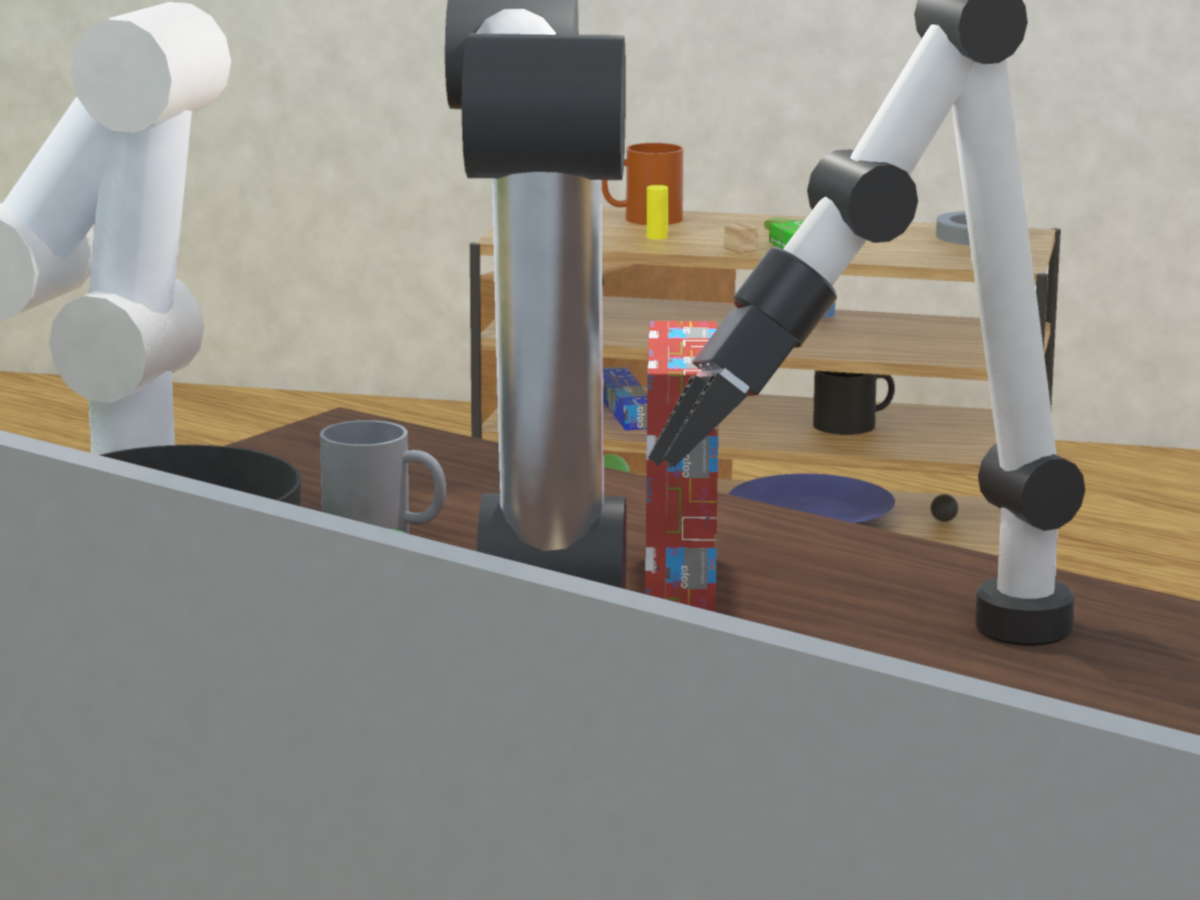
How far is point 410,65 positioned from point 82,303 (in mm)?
3034

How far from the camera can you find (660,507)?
223.5 cm

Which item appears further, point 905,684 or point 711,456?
point 711,456

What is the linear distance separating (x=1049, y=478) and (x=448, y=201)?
11.007 ft

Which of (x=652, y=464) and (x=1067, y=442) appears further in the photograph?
(x=1067, y=442)

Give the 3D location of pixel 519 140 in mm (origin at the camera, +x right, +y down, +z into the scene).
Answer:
(-54, -207, 1903)

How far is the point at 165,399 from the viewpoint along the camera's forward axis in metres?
2.463

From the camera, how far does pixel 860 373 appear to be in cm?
397.1

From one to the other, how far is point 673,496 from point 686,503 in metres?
0.012

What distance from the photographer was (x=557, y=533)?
206.5cm

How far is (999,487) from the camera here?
2.208 meters

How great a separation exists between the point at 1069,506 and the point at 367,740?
0.803 meters

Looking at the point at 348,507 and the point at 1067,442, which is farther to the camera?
the point at 1067,442

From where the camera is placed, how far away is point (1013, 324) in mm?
2148

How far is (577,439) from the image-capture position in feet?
6.671

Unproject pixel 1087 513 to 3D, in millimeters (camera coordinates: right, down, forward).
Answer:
(842, 110, 4906)

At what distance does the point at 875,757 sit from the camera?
1373 mm
